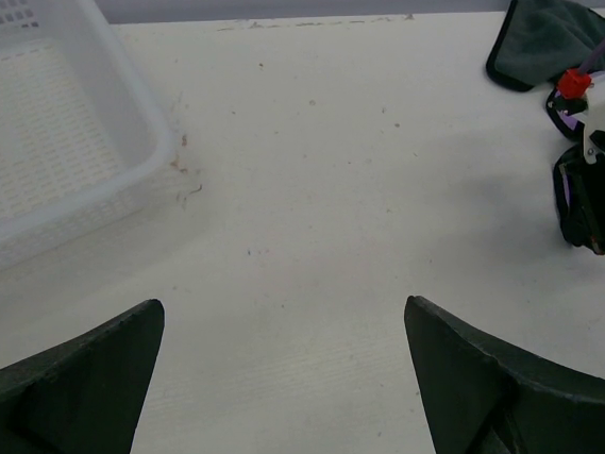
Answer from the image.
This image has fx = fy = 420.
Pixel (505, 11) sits 0.656 m from the camera.
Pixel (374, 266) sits 0.420 m from the camera.
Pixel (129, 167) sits 0.435 m from the camera.
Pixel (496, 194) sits 0.481 m from the camera.
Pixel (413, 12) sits 0.645 m from the camera.
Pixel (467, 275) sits 0.426 m from the camera.
